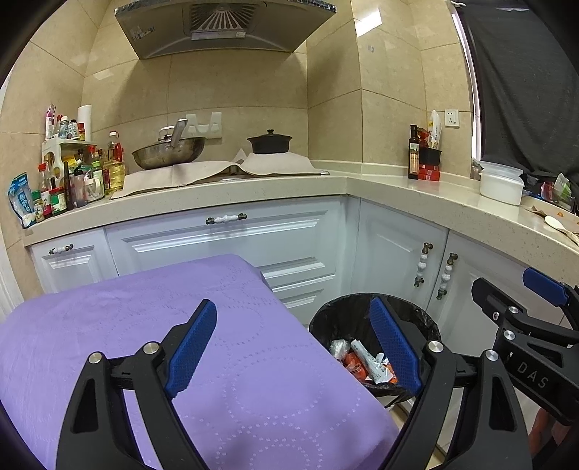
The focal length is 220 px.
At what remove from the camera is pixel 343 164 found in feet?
2.972

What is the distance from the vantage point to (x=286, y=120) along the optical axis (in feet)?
3.641

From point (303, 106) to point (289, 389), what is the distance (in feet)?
4.308

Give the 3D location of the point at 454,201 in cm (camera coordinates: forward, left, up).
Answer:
(35.7, -32.8, 8.3)

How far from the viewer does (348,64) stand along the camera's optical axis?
70.6 cm

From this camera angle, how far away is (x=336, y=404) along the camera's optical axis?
0.633 feet

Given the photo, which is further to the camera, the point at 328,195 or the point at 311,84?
the point at 311,84

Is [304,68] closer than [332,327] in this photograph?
No

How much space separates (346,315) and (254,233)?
365 mm

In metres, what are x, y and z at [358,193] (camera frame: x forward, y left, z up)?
(0.669, -0.209, 0.158)

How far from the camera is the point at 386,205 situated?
589 millimetres

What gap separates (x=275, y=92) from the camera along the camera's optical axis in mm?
1024

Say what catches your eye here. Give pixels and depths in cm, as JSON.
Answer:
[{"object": "purple-covered table", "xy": [145, 307], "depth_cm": 33.7}, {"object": "bin", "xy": [344, 318], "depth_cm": 51.1}]

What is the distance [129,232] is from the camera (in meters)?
0.522

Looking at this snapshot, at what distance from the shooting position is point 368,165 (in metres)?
0.808

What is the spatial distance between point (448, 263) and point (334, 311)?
28.3 cm

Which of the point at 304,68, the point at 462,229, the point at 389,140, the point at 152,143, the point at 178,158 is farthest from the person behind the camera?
the point at 304,68

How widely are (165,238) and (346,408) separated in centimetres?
61.5
